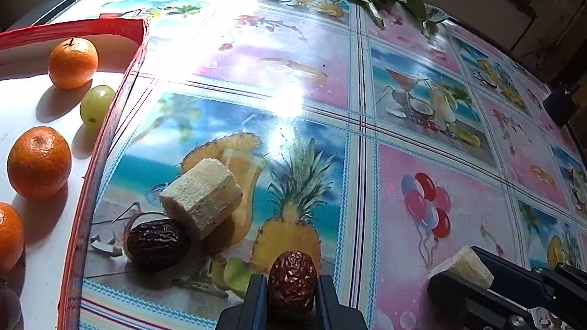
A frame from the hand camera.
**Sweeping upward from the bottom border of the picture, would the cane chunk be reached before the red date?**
no

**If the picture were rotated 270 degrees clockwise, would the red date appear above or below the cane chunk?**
above

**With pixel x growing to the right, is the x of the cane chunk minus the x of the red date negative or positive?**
negative

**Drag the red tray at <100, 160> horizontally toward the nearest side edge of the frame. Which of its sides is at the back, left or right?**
right

